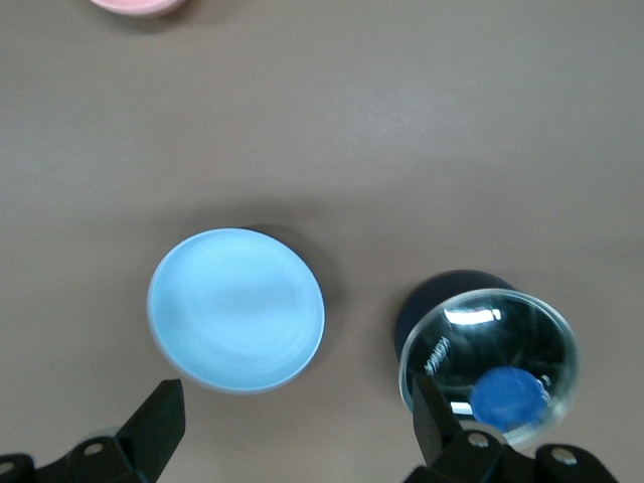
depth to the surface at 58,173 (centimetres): 44.1
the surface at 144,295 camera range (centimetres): 47.0
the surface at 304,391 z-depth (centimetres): 48.9
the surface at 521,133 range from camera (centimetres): 40.9
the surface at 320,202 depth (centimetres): 43.7
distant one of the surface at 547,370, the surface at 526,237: surface at 526,237
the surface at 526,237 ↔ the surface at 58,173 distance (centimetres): 53.5
